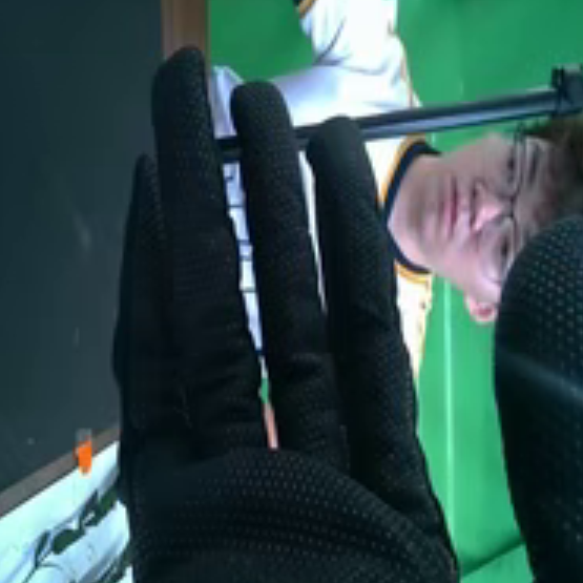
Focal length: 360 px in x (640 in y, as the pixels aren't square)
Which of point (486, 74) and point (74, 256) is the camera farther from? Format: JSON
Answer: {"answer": "point (486, 74)"}
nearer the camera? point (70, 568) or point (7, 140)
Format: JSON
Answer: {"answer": "point (7, 140)"}
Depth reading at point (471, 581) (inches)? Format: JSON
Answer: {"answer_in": 45.9}
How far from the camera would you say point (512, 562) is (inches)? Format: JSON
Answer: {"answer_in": 44.9}
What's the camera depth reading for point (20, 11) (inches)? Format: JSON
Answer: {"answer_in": 7.8}
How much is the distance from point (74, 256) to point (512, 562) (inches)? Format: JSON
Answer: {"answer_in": 52.7}
